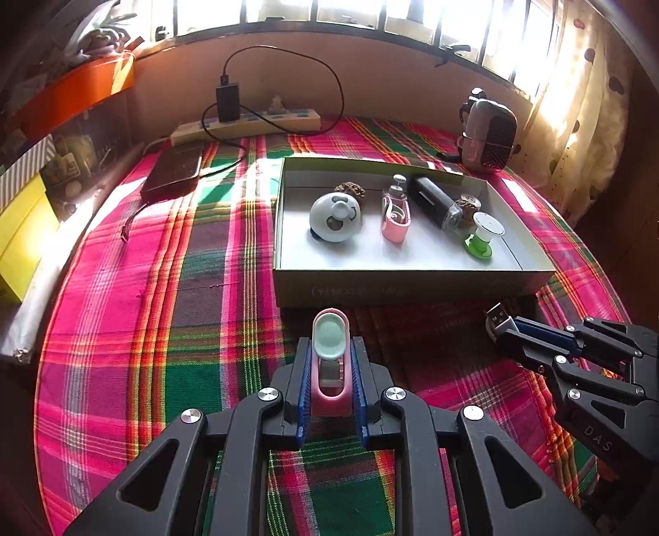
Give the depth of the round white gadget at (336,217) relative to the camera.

It's about 19.0 cm away.

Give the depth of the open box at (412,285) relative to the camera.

It's about 15.0 cm away.

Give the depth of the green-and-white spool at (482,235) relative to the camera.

It's about 19.7 cm away.

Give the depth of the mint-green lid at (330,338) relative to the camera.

It's about 11.1 cm away.

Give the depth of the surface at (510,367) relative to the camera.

It's about 14.2 cm away.

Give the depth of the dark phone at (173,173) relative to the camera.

It's about 24.1 cm away.

